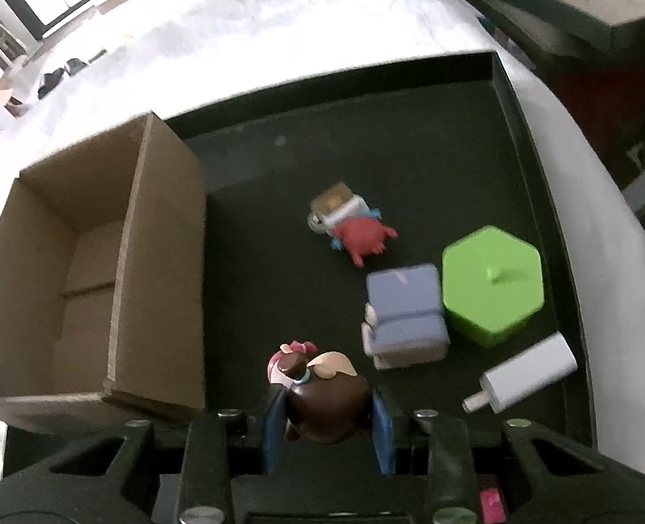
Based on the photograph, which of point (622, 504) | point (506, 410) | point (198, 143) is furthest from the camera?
point (198, 143)

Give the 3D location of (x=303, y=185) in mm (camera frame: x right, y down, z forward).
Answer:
(-13, -54, 295)

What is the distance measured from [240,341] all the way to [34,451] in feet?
0.638

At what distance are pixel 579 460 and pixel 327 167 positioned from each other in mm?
257

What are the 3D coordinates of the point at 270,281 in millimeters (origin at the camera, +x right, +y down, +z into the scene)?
(-32, 12, 267)

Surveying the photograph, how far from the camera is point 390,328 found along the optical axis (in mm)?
198

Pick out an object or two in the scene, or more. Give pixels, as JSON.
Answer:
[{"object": "cardboard box", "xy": [88, 280]}]

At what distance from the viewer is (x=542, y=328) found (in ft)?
0.674

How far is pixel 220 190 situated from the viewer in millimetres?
317

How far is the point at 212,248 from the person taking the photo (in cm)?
29.3

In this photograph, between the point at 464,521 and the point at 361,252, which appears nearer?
the point at 464,521

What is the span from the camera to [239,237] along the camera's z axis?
0.290 meters

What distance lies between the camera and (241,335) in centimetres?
25.5

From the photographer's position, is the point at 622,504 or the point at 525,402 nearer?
the point at 622,504

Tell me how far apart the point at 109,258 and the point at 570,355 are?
0.322m

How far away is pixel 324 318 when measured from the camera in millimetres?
245

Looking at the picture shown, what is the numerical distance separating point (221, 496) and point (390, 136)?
0.275m

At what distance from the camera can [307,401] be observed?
120mm
